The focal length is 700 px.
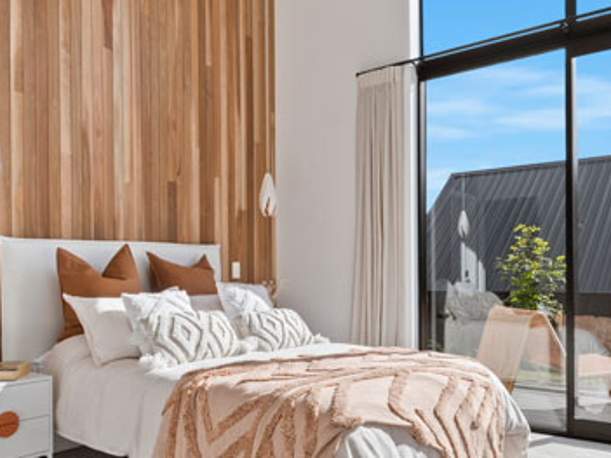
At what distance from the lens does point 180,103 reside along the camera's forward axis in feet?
16.3

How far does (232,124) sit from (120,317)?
93.5 inches

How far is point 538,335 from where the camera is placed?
15.1 feet

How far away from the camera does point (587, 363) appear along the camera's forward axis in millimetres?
4432

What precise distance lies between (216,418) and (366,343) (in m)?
2.62

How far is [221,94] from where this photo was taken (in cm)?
534

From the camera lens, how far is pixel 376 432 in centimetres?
241

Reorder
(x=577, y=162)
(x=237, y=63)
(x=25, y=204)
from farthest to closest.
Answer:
(x=237, y=63)
(x=577, y=162)
(x=25, y=204)

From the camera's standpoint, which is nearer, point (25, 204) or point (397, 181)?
point (25, 204)

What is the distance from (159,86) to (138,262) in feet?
4.21

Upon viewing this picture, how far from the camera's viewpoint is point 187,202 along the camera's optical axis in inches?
195

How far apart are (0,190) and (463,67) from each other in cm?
318

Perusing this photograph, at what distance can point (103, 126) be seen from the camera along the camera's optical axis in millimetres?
4350

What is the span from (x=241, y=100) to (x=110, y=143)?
1425 millimetres

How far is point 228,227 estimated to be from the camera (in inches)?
210

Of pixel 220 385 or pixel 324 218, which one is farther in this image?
pixel 324 218

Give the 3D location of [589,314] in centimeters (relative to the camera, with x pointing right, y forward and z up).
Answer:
(169, 442, -53)

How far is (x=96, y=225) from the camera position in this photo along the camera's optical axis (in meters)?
4.26

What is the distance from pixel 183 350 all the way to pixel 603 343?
2.60 metres

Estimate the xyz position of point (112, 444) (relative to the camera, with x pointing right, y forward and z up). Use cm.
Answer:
(-89, 307, -99)

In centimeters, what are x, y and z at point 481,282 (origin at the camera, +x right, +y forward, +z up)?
(117, 486, -37)

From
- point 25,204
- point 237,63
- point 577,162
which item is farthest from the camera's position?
point 237,63

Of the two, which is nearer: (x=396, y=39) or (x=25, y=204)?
(x=25, y=204)
